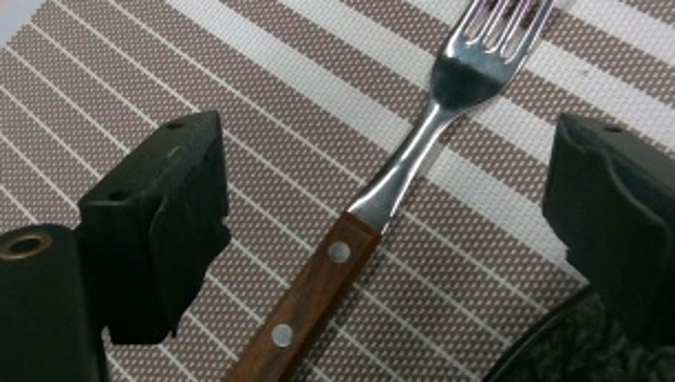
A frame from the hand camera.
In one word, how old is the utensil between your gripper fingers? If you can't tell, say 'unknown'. Unknown
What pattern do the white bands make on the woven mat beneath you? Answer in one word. Stripes
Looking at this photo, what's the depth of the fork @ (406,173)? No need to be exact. About 14 centimeters
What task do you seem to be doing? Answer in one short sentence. I seem to be about to pick up the fork from the mat, or to have just put it down.
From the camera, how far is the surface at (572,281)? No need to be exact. About 13 centimeters
